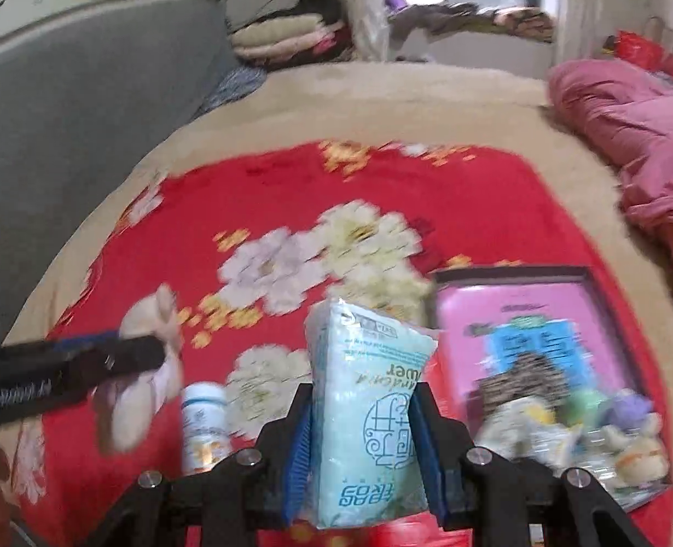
The 3D distance between the spot at (261, 369) and the spot at (481, 59) comes to 296.5 cm.
Measured in 3D, the distance from the spot at (83, 361) to the spot at (235, 421) is 22.8 cm.
Measured from the camera, the spot at (307, 39) is 149.8 cm away.
The range from the camera to the spot at (261, 369) is 34.6 cm.
